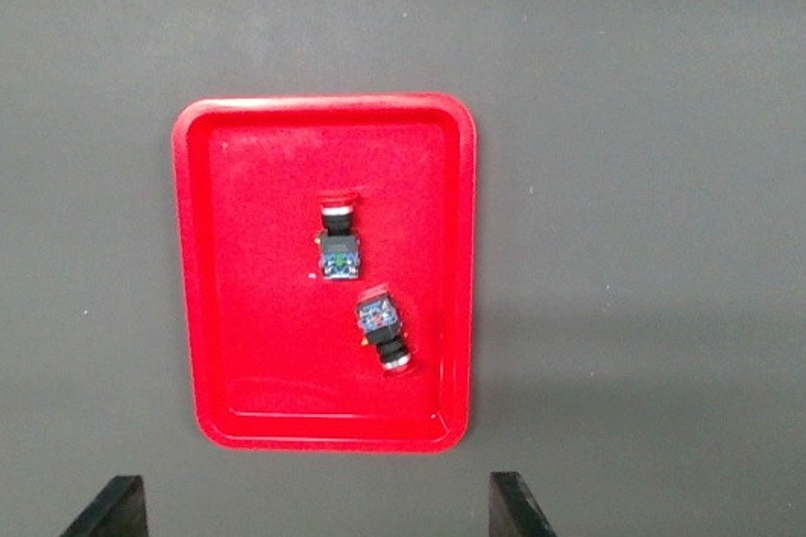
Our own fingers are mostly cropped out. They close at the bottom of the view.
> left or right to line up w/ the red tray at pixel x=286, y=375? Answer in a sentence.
For alignment with the red tray at pixel x=286, y=375, the direction of travel is left.
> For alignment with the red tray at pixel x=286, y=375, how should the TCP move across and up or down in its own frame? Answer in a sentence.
The in-plane displacement from the gripper axis to the red tray at pixel x=286, y=375 amounts to 6.1 cm to the left and 6.0 cm down.
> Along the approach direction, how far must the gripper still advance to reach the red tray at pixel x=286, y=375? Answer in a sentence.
Along the tool axis, the red tray at pixel x=286, y=375 sits beyond the tool tip by 42.2 cm.
